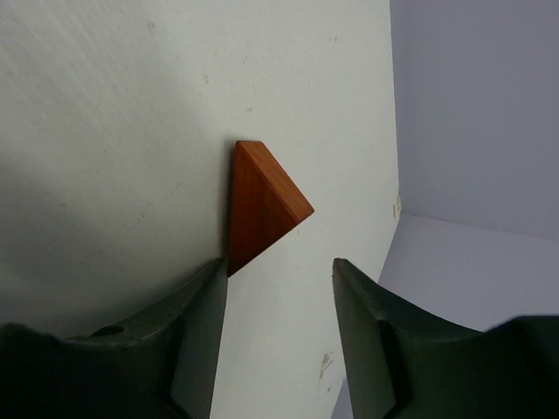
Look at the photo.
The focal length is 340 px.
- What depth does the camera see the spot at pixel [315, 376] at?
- The spot at pixel [315, 376] lies at roughly 0.315 metres from the camera.
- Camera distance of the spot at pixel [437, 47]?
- In camera coordinates, the spot at pixel [437, 47] has a depth of 0.383 metres.
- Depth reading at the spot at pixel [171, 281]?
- From where the picture was taken, the spot at pixel [171, 281] is about 0.132 metres away.
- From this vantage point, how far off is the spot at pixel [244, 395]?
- The spot at pixel [244, 395] has a depth from the camera of 0.200 metres.
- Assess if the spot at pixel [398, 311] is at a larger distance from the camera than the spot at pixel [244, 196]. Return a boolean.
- False
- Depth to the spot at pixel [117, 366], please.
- Measured from the camera, the spot at pixel [117, 366] is 0.052 metres away.
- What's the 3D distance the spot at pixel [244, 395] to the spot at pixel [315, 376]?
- The spot at pixel [315, 376] lies at a distance from the spot at pixel [244, 395] of about 0.133 metres.
